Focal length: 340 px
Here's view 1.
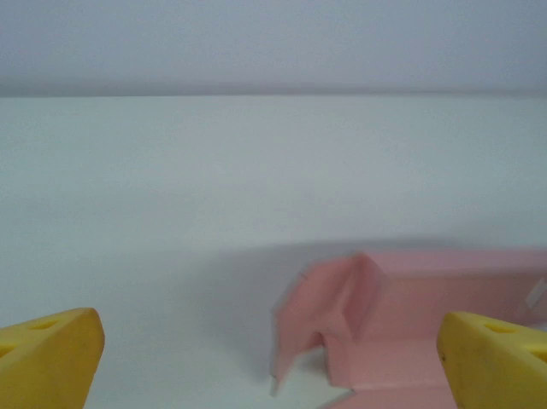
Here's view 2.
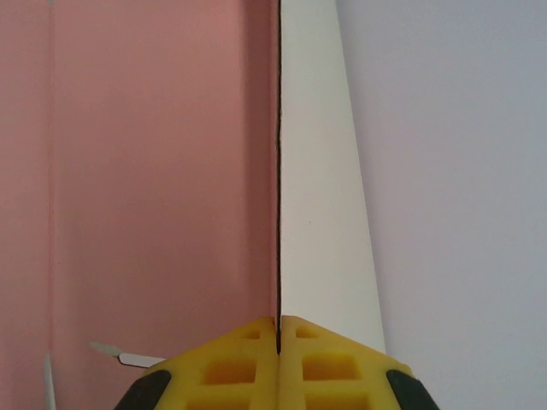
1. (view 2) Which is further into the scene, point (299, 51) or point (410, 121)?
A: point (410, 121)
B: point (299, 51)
A: point (410, 121)
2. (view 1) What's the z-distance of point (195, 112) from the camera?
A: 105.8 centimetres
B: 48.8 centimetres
B: 48.8 centimetres
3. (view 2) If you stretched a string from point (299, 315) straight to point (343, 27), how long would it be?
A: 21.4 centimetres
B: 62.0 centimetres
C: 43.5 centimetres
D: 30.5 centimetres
C: 43.5 centimetres
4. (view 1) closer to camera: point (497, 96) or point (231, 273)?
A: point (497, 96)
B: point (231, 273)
B: point (231, 273)
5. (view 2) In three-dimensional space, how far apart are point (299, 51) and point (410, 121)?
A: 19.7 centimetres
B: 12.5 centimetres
A: 19.7 centimetres
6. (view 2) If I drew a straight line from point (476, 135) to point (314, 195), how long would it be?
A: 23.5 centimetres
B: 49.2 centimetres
A: 23.5 centimetres
